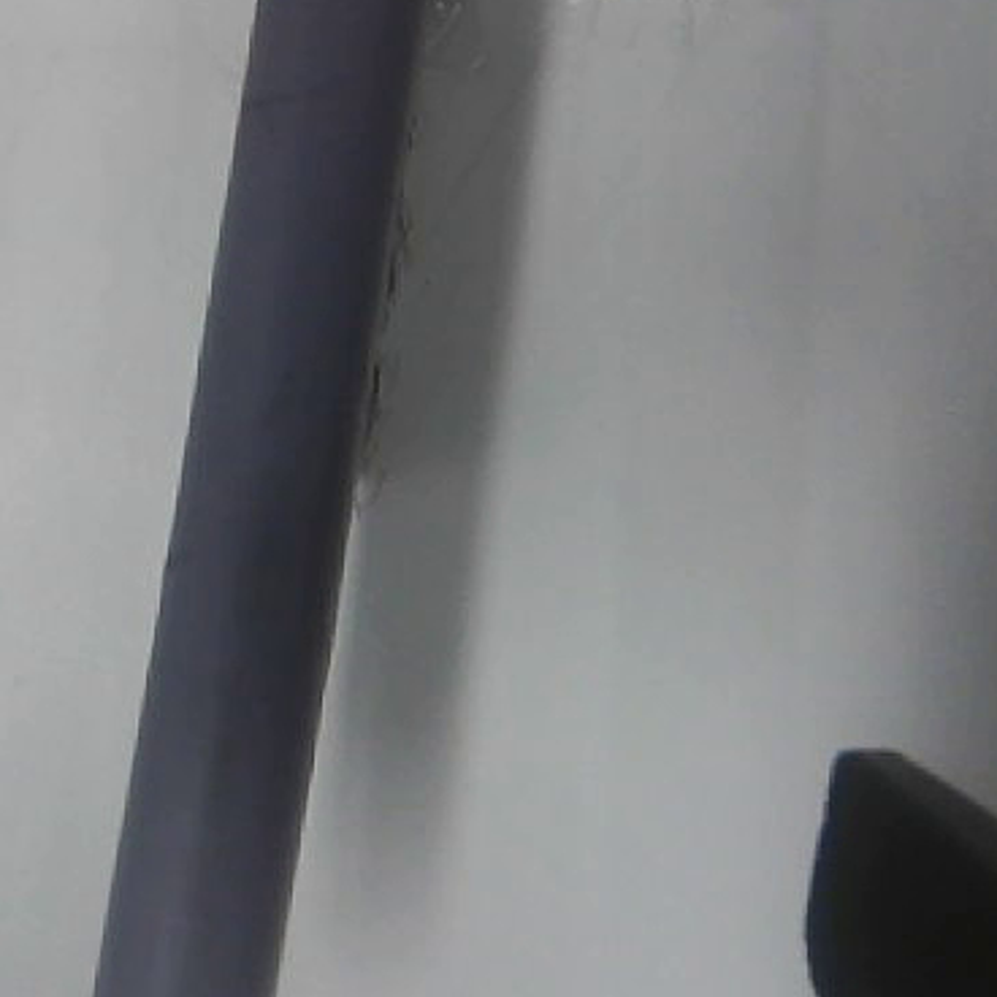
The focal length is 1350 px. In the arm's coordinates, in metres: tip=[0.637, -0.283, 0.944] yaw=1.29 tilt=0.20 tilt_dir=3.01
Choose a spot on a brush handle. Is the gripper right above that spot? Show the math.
Brush handle: at (283, 383)
Spot straight below the gripper: (389, 485)
Error right in the image: about -0.016 m
Error up in the image: about 0.034 m
Image right, in the arm's axes = (cos(yaw), sin(yaw)) = (cos(1.29), sin(1.29)) = (0.277, 0.961)
Image up, in the arm's axes = (-sin(yaw), cos(yaw)) = (-0.961, 0.277)
Move = error right * image right + error up * image up = -0.016 * (0.277, 0.961) + 0.034 * (-0.961, 0.277) = (-0.037, -0.006) m
Target = tip + move = (0.637, -0.283) + (-0.037, -0.006) = (0.600, -0.289) m
Distance to move = sqrt((-0.037)^2 + (-0.006)^2) = 0.037 m
Lined up (within 0.02 m)? 0.037 >= 0.02, so no
